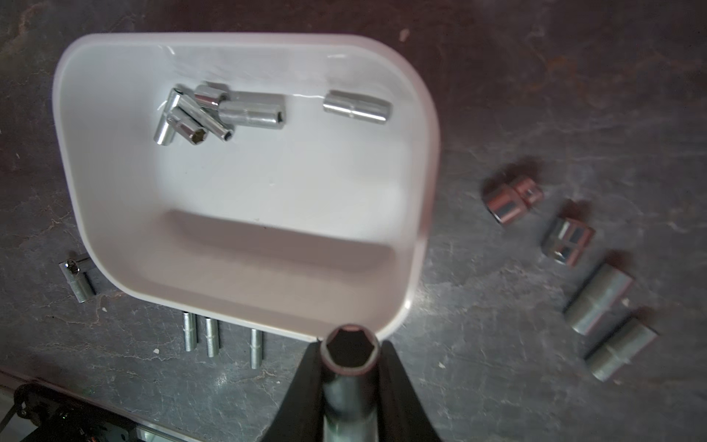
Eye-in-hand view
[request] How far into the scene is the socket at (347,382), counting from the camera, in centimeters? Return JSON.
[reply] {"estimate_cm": 7.2}
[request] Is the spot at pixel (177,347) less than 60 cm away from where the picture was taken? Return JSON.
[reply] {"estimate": true}
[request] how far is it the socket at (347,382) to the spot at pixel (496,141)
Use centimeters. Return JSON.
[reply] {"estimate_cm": 16.9}
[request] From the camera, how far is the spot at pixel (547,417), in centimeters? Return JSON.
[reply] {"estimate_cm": 21.2}
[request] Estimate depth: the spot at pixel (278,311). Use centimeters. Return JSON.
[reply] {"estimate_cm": 18.0}
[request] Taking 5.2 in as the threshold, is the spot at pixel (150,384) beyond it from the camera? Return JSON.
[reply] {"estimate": true}
